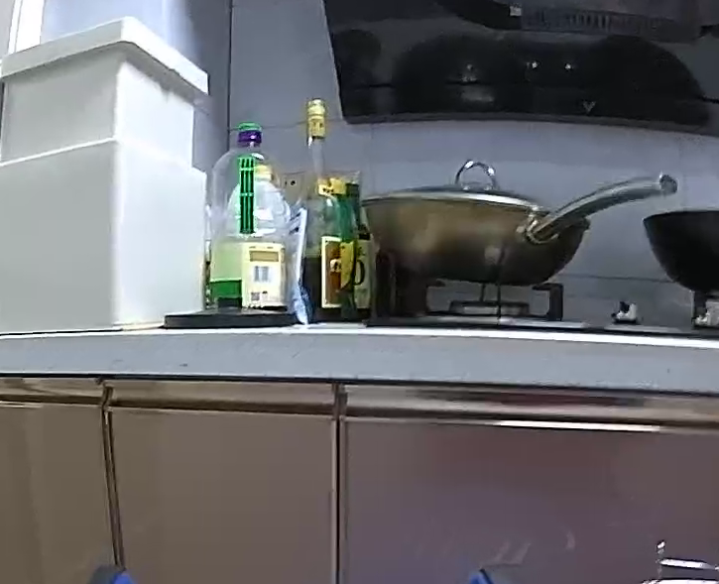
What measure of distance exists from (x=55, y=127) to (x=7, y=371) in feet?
0.98

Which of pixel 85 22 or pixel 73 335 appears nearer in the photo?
pixel 73 335

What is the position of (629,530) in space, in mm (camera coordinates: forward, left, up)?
(509, -264, -214)

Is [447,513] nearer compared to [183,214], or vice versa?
[447,513]

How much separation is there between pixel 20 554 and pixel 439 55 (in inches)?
39.31

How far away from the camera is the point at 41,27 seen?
36.51 inches

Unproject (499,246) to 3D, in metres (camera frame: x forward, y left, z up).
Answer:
(0.765, -0.178, 0.062)

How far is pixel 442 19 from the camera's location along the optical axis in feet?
3.12

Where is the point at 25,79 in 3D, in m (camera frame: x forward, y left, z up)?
(0.658, 0.407, 0.290)

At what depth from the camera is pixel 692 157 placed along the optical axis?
1.03 meters

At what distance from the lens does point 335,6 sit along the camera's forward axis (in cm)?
95.9

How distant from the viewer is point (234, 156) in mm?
816

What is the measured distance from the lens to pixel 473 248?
77.6 cm

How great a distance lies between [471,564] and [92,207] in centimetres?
54.0

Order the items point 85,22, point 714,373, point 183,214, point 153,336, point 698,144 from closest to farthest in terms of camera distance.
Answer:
point 714,373 → point 153,336 → point 183,214 → point 85,22 → point 698,144

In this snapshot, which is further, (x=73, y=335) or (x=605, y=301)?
(x=605, y=301)

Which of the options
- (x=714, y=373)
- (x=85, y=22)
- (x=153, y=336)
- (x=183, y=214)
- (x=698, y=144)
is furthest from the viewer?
(x=698, y=144)

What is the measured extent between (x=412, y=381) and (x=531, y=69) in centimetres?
69.9

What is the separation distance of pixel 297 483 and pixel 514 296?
44.4 centimetres

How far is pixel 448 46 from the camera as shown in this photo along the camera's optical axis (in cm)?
98.2

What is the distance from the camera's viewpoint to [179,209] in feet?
2.45

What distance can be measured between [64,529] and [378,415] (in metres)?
0.40

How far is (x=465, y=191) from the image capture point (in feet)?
2.44
